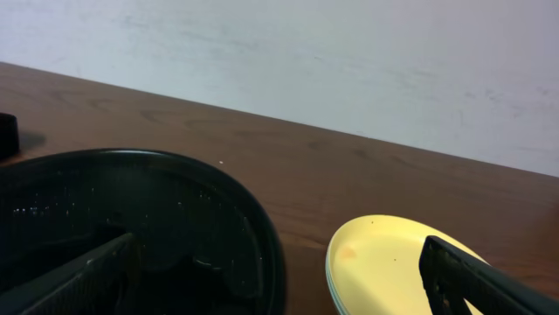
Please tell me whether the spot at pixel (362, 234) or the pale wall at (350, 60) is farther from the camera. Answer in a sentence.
When the spot at pixel (362, 234) and the pale wall at (350, 60) are compared by camera distance, the farther is the pale wall at (350, 60).

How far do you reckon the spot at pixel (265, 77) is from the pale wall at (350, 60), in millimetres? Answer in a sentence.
In the real scene, the spot at pixel (265, 77) and the pale wall at (350, 60) are separated by 167 millimetres, point to point.

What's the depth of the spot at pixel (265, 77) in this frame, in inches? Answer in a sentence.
Along the camera's viewing axis, the spot at pixel (265, 77) is 22.6 inches out.

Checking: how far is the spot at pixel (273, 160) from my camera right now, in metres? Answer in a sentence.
The z-distance from the camera to the spot at pixel (273, 160) is 0.462 metres.

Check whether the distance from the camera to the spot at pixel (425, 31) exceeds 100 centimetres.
no

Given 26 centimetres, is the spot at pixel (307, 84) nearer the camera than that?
no

